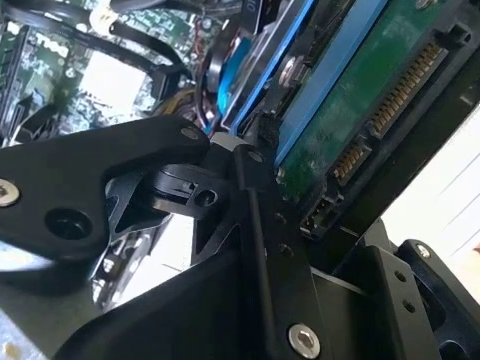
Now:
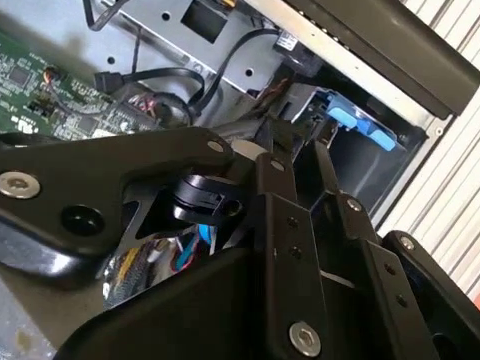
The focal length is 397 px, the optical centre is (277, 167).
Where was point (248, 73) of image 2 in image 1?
out of view
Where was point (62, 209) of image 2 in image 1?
on the gripper
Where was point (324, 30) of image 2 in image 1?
out of view
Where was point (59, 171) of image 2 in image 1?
on the gripper
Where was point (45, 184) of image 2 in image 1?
on the gripper
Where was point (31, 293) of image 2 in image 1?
on the gripper
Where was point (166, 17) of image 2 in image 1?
out of view
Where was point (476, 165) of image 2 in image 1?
out of view
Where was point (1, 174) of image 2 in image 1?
on the gripper
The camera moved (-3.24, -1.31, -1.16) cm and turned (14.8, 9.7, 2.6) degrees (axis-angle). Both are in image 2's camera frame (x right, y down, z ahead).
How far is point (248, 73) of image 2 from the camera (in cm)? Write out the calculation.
Same point in image 1: out of view, so can't triangulate
Estimated depth ≈ 26.0 cm
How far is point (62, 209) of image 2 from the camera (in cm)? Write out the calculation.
Same point in image 1: it moves with the camera, so can't triangulate
Estimated depth ≈ 6.7 cm
